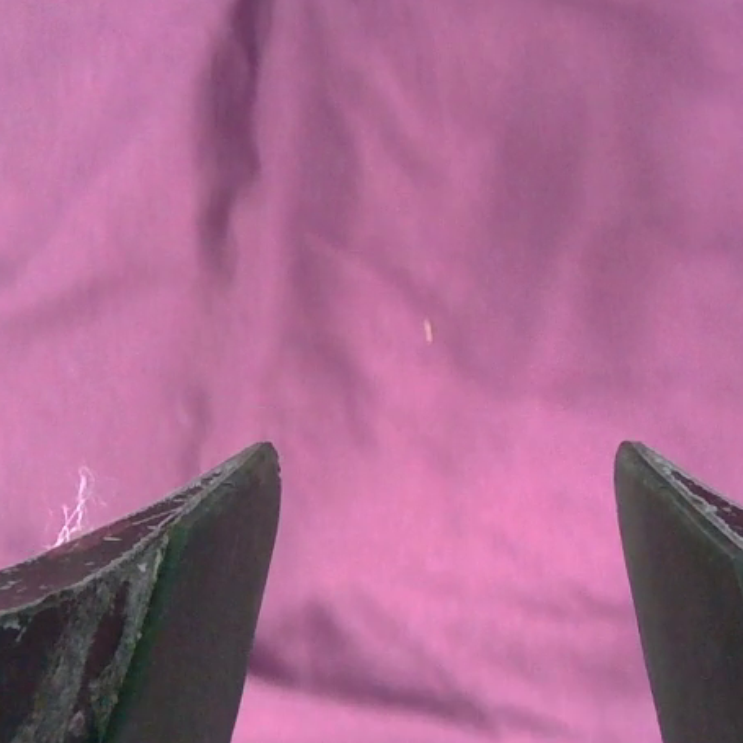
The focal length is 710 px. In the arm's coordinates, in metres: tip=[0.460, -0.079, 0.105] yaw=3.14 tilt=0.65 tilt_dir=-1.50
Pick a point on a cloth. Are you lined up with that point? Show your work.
Cloth: pixel (443, 224)
Going straight down, the gripper lands at: (458, 375)
Gap right in the image ≈ -0.005 m
Gap up in the image ≈ 0.048 m
Image right, in the arm's axes = (cos(yaw), sin(yaw)) = (cos(3.14), sin(3.14)) = (-1.000, 0.002)
Image up, in the arm's axes = (-sin(yaw), cos(yaw)) = (-0.002, -1.000)
Move = gap right · image right + gap up · image up = -0.005 · (-1.000, 0.002) + 0.048 · (-0.002, -1.000) = (0.005, -0.048) m
Target = tip + move = (0.460, -0.079) + (0.005, -0.048) = (0.465, -0.127) m
Distance to move = √(0.005² + (-0.048)²) = 0.048 m
Lined up (within 0.02 m)? 0.048 ≥ 0.02, so no
